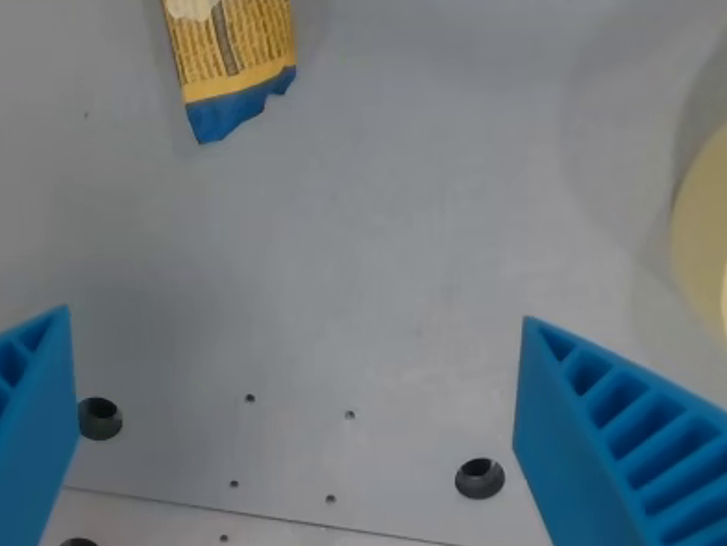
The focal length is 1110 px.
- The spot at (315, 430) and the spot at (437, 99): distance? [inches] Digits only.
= 4.9
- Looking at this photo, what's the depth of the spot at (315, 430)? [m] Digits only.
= 0.399
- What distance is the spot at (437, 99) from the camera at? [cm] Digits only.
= 35.6
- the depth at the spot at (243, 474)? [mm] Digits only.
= 405
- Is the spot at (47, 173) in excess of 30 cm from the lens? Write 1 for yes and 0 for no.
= 1
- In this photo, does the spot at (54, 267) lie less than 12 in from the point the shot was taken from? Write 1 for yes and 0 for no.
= 0
